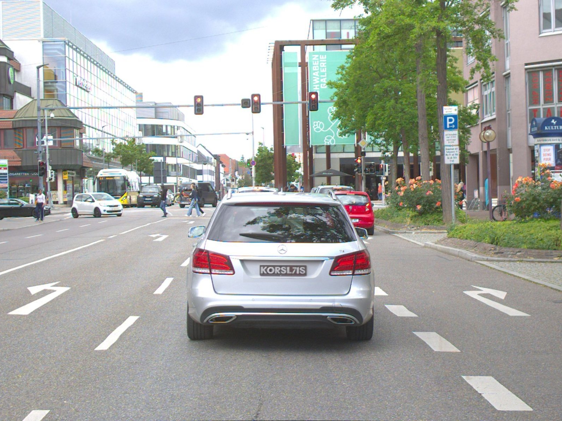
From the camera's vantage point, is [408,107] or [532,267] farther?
[408,107]

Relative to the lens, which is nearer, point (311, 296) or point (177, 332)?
point (311, 296)

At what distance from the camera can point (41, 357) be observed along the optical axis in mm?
10913

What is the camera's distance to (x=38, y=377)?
9.72 metres

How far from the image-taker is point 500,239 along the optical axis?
88.2ft

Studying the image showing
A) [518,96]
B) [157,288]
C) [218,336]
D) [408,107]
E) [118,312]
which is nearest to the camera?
[218,336]

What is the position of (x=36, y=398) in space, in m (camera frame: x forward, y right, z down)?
(8.78, -1.79, 1.36)

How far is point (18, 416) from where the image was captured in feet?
26.5

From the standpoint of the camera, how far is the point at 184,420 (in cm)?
792

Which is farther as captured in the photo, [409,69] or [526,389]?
[409,69]

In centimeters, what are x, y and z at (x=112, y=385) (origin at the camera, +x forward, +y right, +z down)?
(940, -132, 136)

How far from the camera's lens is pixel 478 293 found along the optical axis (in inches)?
708

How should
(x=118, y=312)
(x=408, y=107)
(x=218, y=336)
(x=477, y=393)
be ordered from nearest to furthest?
(x=477, y=393) → (x=218, y=336) → (x=118, y=312) → (x=408, y=107)

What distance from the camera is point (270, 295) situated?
10.8 meters

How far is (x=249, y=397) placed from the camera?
8.82 m

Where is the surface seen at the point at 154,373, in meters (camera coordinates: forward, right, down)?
(10.05, -1.05, 1.35)

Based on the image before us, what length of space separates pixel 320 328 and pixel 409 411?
2.56m

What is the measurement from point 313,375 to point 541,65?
5088cm

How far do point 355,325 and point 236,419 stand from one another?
298cm

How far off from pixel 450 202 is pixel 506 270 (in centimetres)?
2080

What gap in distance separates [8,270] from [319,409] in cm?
1481

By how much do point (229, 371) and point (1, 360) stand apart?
2150 mm

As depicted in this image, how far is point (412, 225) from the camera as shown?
42167 mm
